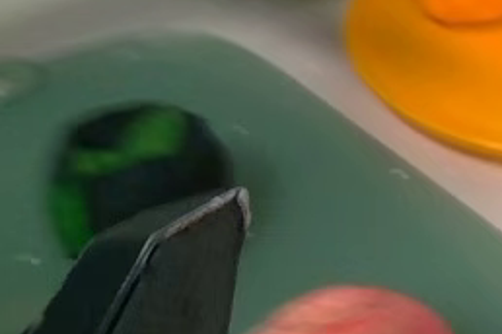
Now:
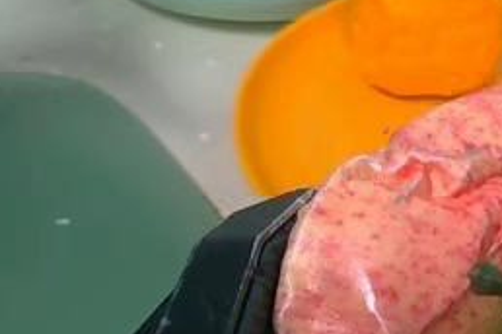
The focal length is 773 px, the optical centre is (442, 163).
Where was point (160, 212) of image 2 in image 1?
[306, 118]
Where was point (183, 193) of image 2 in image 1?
[318, 104]
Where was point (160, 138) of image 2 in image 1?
[286, 70]
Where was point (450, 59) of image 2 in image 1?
out of view
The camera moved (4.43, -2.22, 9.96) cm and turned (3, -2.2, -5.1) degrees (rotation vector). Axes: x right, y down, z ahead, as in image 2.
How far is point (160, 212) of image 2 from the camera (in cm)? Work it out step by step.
Same point in image 1: (306, 118)
Lens distortion: small
With the camera's turn undone = (306, 118) rotated by (-3, 2.2, 5.1) degrees = (339, 148)
Parallax in x = 339 − 160 = 179 px
Pixels from centre = 339 − 442 = -103 px
Depth = (focal length × move right − pixels from centre × move ahead) / parallax = (773 × 4.43 − (-103) × 9.96) / 179 = (3424.39 − (-1025.88)) / 179 = 4450.27 / 179 = 24.9 cm
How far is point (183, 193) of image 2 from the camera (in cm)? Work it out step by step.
Same point in image 1: (318, 104)
Lens distortion: small
With the camera's turn undone = (318, 104) rotated by (-3, 2.2, 5.1) degrees = (352, 135)
Parallax in x = 352 − 183 = 169 px
Pixels from centre = 352 − 442 = -90 px
Depth = (focal length × move right − pixels from centre × move ahead) / parallax = (773 × 4.43 − (-90) × 9.96) / 169 = (3424.39 − (-896.4)) / 169 = 4320.79 / 169 = 25.6 cm
